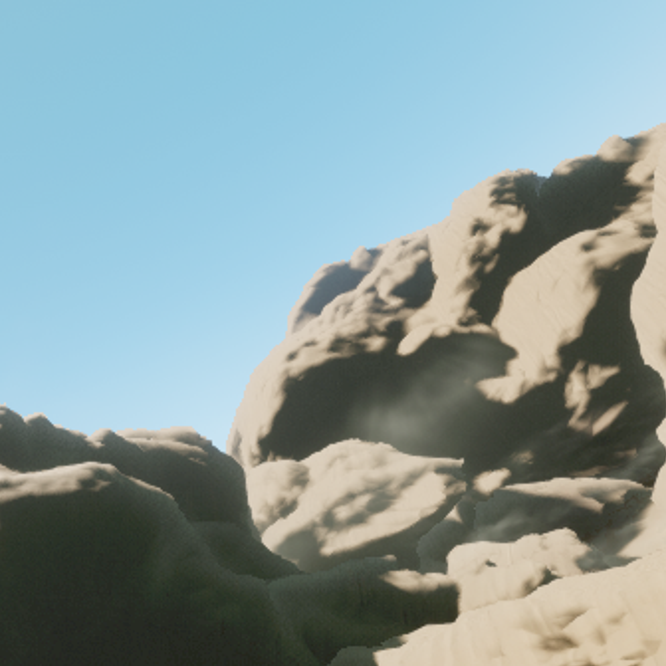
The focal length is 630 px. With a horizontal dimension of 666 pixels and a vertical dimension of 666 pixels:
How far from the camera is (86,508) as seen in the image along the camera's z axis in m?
39.4

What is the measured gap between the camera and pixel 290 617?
142 ft

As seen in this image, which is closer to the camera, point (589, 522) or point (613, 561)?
point (613, 561)

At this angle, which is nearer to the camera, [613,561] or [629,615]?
[629,615]

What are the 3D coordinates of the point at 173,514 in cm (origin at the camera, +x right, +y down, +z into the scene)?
(-1182, 1285, 4566)

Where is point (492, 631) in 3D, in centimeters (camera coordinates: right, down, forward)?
(574, 1116, 2598)

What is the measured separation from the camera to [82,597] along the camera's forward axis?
34.9 m

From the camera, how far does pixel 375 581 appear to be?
49808mm

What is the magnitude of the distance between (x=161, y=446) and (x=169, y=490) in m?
6.32

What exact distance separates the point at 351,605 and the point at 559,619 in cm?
2569

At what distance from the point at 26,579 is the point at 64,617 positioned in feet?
10.3

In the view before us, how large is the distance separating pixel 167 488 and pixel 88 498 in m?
23.2

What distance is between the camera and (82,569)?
35.7m

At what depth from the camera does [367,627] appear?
146 ft

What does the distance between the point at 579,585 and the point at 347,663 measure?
43.9ft

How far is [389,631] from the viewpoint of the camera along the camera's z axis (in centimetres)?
4438

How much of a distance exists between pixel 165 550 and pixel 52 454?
48.5 ft

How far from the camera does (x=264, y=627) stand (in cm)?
3734

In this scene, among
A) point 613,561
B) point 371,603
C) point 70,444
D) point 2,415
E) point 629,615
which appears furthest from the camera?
point 613,561

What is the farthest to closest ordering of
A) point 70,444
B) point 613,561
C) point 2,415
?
point 613,561
point 70,444
point 2,415

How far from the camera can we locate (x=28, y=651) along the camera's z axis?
33269 millimetres

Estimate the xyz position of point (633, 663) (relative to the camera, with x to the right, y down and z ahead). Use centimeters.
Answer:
(925, 1034, 2239)

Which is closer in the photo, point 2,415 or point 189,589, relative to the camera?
point 189,589
